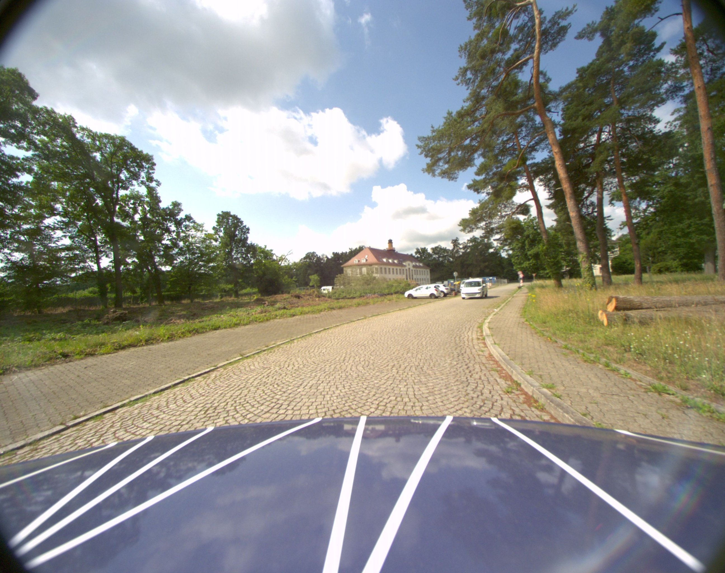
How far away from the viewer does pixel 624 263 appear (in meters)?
74.1

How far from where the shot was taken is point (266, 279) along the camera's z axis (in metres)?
64.8

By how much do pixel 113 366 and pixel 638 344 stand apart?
1203cm

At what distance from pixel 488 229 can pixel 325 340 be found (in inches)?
981

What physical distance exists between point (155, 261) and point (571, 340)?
54.3 metres

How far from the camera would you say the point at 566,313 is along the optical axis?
26.8 ft

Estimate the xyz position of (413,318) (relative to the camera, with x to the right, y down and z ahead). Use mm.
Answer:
(2459, 1456, 12655)

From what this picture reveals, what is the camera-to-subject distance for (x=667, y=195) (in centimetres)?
3926

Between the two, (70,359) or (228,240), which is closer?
(70,359)

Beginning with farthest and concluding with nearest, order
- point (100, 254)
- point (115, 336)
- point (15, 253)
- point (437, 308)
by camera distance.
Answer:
1. point (100, 254)
2. point (15, 253)
3. point (437, 308)
4. point (115, 336)

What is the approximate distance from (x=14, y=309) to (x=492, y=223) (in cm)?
5627

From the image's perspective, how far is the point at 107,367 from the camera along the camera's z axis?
6.71 m

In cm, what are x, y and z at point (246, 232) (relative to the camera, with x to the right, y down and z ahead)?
(-3072, -1490, 6674)

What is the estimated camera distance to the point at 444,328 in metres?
9.49

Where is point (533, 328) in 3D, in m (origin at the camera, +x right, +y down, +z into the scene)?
(5.07, 1.18, 7.59)

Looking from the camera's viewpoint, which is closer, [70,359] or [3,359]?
[3,359]

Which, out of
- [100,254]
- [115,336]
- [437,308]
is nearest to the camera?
[115,336]

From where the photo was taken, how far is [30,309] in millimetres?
26450

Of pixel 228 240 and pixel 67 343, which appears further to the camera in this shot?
pixel 228 240

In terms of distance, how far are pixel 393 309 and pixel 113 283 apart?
4276 cm

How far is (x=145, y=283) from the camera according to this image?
39469 mm

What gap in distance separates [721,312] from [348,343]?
8.42m

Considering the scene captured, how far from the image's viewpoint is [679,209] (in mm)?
41647
